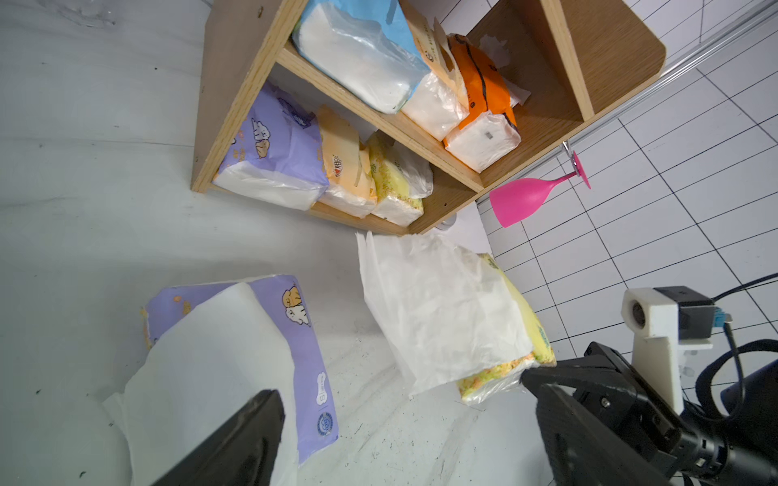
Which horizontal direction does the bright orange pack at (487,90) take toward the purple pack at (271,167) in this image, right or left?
Left.
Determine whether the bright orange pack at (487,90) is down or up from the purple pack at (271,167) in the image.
Up.
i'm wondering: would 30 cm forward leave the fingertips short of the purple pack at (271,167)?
No.
